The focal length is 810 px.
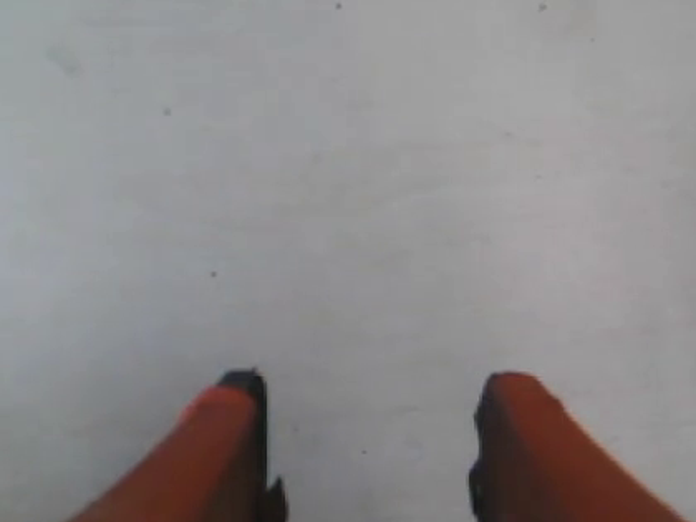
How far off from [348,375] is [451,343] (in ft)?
0.09

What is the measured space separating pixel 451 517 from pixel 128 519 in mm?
150

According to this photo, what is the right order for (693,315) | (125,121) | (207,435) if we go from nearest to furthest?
(207,435)
(693,315)
(125,121)

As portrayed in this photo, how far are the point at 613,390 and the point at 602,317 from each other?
1.9 centimetres

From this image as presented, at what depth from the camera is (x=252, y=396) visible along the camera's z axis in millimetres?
107

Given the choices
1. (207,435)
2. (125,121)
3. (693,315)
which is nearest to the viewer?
(207,435)

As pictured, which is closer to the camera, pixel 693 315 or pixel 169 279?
pixel 693 315

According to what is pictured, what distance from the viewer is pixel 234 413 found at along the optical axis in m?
0.10

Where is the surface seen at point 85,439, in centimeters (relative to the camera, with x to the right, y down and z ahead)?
(-7.1, 4.8, 22.9)

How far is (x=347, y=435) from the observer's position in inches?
8.59

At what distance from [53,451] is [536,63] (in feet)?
0.54

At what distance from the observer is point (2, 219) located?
0.23 meters

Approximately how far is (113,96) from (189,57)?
24 mm

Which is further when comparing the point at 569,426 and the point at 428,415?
the point at 428,415

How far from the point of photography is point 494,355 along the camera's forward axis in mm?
211

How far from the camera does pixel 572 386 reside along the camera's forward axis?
0.685 ft

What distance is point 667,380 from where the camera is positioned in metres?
0.20

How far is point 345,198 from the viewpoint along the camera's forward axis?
21.5 cm

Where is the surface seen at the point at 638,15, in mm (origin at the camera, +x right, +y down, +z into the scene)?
(73, -62, 201)

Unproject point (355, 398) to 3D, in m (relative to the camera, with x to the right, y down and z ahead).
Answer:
(0.002, 0.036, 0.217)

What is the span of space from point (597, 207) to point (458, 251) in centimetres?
3.7

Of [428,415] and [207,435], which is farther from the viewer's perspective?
[428,415]

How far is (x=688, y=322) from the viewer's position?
0.667 feet
